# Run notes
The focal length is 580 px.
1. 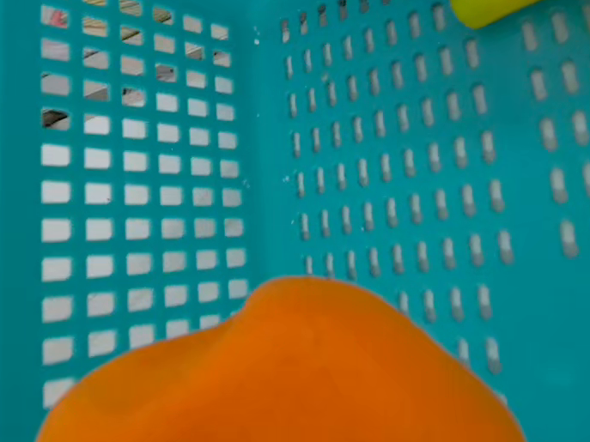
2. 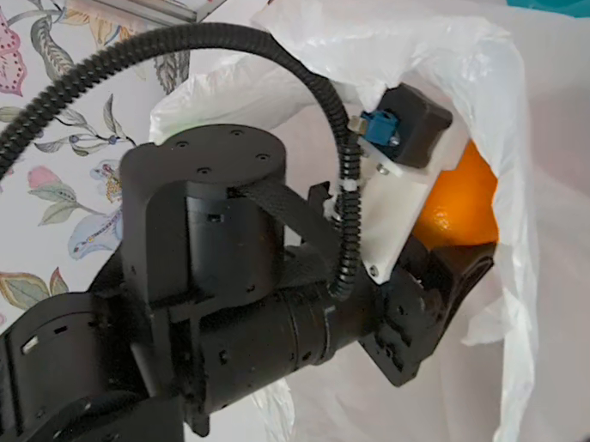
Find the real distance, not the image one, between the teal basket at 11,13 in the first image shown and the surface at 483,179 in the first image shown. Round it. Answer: 15 cm
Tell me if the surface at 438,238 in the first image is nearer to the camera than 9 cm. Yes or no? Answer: No
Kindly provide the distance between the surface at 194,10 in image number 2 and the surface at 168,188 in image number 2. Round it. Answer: 76 cm
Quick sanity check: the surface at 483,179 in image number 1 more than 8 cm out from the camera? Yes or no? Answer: Yes
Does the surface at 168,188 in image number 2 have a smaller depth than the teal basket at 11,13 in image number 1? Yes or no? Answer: No
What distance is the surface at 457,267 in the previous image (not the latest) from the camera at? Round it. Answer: 19 cm
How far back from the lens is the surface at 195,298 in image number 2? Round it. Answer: 25 cm
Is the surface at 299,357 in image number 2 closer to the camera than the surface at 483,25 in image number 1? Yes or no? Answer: No
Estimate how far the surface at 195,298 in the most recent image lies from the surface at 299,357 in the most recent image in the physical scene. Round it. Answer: 7 cm
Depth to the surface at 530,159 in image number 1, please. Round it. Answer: 18 cm
